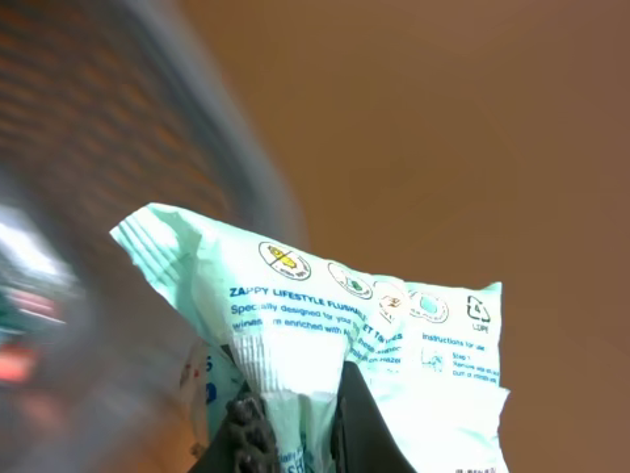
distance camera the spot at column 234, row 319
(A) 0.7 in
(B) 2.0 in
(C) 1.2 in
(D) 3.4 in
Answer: (D) 3.4 in
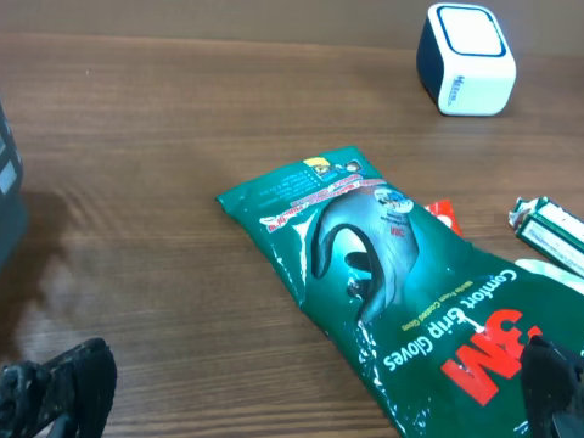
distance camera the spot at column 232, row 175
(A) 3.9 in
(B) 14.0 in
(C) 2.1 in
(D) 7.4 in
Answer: (B) 14.0 in
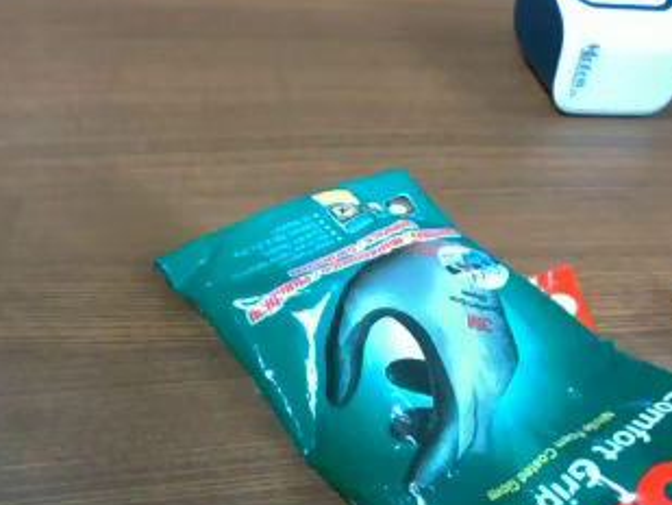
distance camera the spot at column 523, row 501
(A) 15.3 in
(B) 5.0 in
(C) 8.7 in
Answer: (C) 8.7 in
